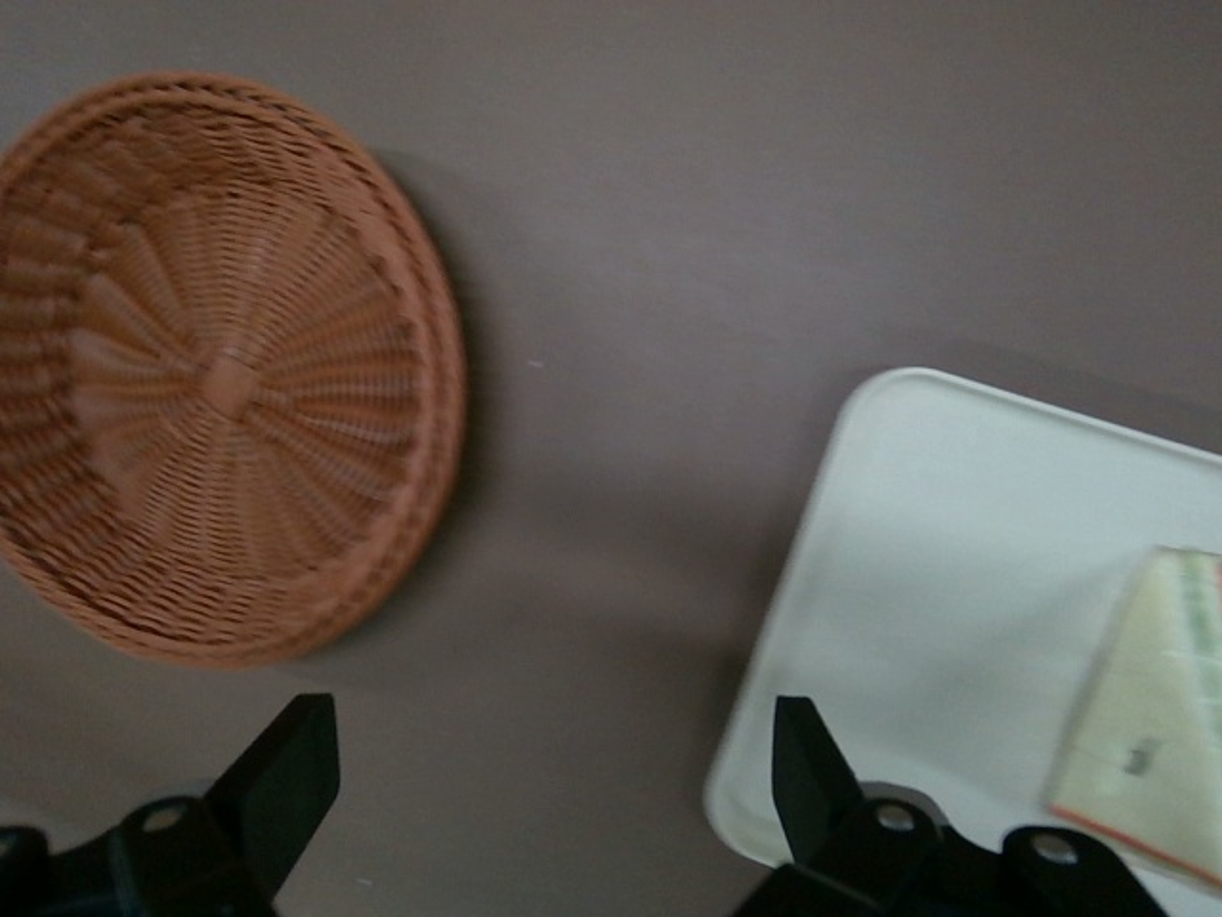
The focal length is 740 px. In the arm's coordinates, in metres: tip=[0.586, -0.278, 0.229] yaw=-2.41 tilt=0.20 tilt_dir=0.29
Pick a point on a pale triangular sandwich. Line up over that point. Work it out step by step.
Pale triangular sandwich: at (1156, 717)
Spot straight below the gripper: (670, 533)
Gap right in the image ≈ 0.232 m
Gap up in the image ≈ -0.083 m
Image right, in the arm's axes = (cos(yaw), sin(yaw)) = (cos(-2.41), sin(-2.41)) = (-0.744, -0.668)
Image up, in the arm's axes = (-sin(yaw), cos(yaw)) = (0.668, -0.744)
Move = gap right × image right + gap up × image up = 0.232 × (-0.744, -0.668) + (-0.083) × (0.668, -0.744) = (-0.228, -0.093) m
New position = tip + move = (0.586, -0.278) + (-0.228, -0.093) = (0.358, -0.371) m
Length of the move = √((-0.228)² + (-0.093)²) = 0.246 m
Lined up before the move (within 0.02 m)? 0.246 ≥ 0.02, so no
